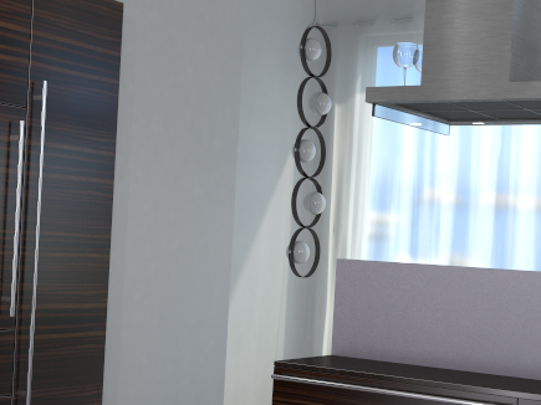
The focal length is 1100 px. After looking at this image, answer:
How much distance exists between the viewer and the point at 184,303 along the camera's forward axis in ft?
20.0

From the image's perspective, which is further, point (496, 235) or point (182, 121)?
point (496, 235)

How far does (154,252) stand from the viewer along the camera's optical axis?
586 centimetres

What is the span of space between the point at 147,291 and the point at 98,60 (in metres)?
1.24

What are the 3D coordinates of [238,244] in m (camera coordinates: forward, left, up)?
(7.95, 0.23, -0.30)

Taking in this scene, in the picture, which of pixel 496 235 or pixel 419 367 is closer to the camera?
pixel 419 367

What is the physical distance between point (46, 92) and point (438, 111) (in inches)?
73.1

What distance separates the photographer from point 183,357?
6.08 meters

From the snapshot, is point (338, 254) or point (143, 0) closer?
point (143, 0)

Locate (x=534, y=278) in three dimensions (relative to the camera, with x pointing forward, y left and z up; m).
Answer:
(4.54, -1.09, -0.32)

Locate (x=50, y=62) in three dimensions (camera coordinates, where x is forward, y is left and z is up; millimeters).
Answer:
(5133, 1010, 640)

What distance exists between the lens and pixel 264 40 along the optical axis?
8.16m

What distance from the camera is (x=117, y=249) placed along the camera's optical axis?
562 cm

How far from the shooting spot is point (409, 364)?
190 inches

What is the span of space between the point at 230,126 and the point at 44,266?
168 centimetres

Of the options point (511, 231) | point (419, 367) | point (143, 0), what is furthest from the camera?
point (511, 231)

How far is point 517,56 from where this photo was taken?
480cm

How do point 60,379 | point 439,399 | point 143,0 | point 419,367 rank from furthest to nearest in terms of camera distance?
point 143,0, point 60,379, point 419,367, point 439,399

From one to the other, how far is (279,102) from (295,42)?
51 centimetres

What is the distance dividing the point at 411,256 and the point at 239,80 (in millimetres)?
2332

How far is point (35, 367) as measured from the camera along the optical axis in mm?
5088

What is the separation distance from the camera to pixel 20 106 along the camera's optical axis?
499cm

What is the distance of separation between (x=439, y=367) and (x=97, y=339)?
5.66 ft
